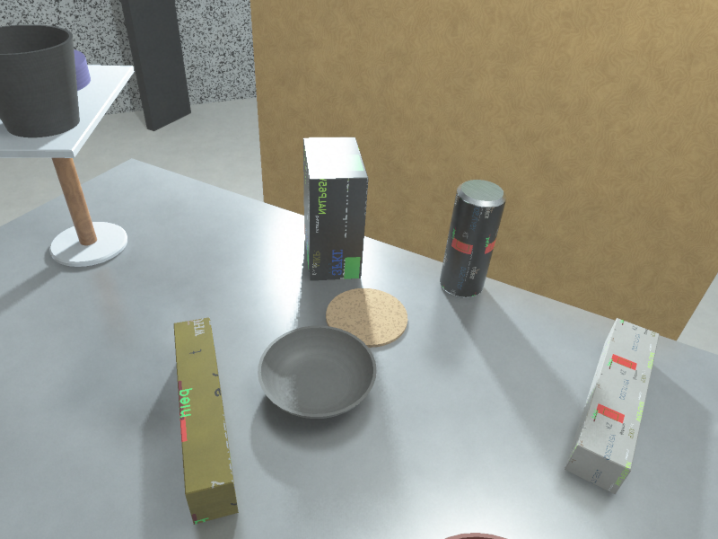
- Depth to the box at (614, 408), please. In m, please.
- around 0.476 m
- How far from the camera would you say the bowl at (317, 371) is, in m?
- around 0.534 m
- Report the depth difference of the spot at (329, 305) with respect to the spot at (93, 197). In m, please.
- around -0.158 m
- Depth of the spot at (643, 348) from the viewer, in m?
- around 0.536 m
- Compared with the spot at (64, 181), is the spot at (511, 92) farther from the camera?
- yes
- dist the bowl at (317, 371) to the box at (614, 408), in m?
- around 0.275 m
